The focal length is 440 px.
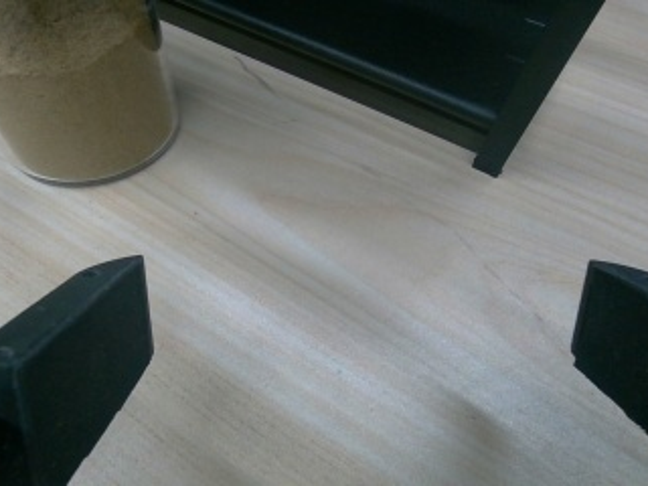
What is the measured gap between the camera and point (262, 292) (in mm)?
168

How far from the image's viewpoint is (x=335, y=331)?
0.161 m

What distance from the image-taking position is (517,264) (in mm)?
185

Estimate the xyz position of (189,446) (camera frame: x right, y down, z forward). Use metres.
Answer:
(-0.042, 0.063, 0.135)

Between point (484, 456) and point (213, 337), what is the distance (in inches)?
3.88

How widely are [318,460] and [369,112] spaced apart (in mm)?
171

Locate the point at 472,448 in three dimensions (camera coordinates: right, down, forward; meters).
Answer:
(0.048, 0.066, 0.142)

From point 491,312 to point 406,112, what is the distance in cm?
11.1

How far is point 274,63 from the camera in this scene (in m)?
0.248

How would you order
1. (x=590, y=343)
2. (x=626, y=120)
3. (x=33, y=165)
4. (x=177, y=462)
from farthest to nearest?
(x=626, y=120), (x=33, y=165), (x=177, y=462), (x=590, y=343)

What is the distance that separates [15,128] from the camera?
167 millimetres

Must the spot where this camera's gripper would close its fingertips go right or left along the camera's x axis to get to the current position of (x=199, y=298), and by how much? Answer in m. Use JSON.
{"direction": "left", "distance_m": 0.055}

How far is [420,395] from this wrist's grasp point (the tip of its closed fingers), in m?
0.064

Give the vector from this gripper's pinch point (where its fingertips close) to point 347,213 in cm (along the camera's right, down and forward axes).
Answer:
(0.2, -1.9, 8.1)

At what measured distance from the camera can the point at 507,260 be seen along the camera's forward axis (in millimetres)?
186

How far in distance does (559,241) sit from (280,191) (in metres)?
0.126

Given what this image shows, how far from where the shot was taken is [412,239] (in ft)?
0.618

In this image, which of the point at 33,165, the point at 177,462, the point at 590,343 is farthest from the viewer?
the point at 33,165

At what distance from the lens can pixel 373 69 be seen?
21.7 cm

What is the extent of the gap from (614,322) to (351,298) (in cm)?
9.6

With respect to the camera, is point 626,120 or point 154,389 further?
point 626,120

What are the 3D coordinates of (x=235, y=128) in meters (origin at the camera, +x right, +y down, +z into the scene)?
(-0.044, -0.057, 0.220)

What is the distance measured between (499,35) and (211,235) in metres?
0.191

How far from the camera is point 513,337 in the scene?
0.545 feet

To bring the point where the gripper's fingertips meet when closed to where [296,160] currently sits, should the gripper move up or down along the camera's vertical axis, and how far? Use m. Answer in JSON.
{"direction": "up", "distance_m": 0.046}

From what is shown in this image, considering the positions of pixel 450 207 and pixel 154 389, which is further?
pixel 450 207
